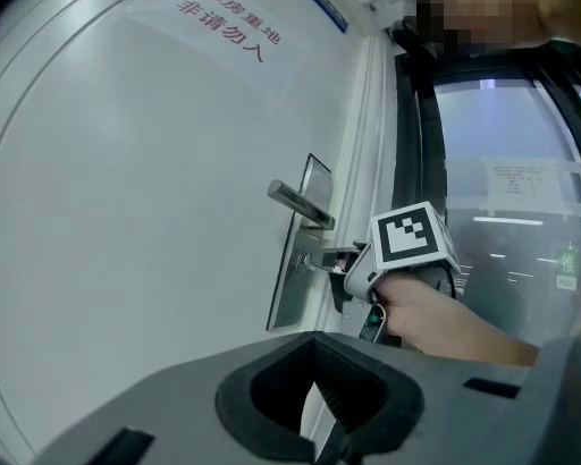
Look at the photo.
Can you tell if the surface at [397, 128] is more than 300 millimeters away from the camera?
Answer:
Yes.
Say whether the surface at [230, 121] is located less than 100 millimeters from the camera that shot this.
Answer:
No.
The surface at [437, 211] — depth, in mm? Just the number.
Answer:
515
